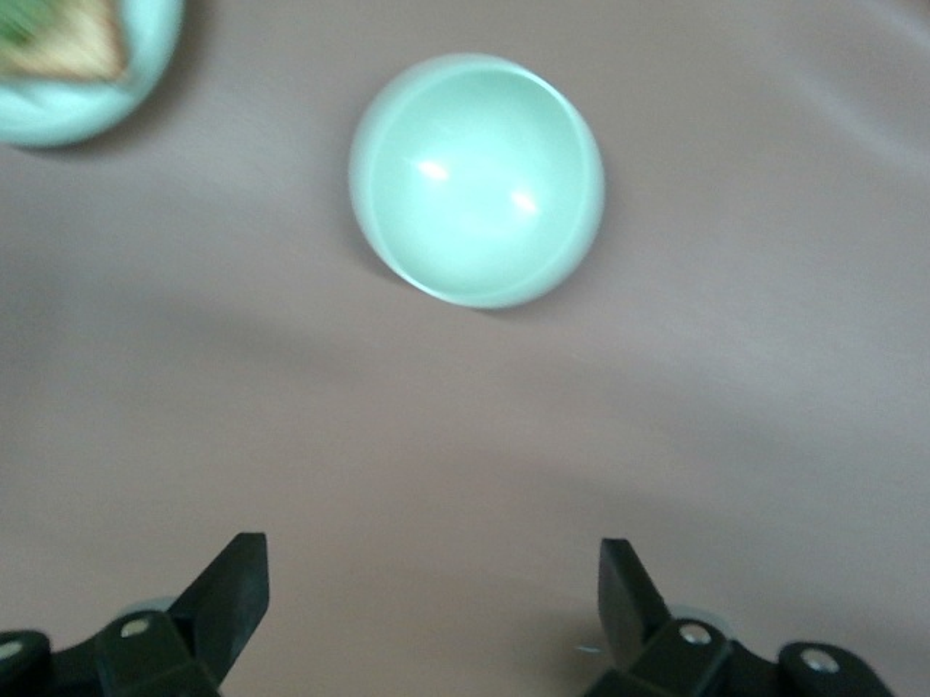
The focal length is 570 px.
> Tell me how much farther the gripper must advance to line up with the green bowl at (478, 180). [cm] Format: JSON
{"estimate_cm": 21.1}
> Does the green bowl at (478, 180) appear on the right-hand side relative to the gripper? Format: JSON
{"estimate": true}
